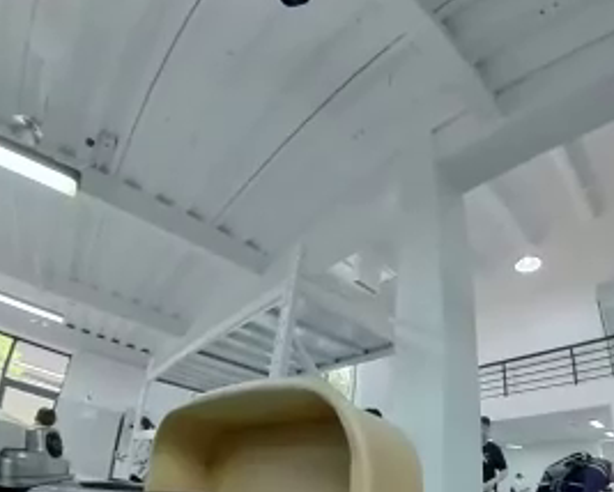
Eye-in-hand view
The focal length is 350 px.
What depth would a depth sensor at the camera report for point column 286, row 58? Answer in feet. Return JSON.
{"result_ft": 5.3}
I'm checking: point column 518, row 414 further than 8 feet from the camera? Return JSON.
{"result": true}
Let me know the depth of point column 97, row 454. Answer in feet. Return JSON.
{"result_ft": 13.4}
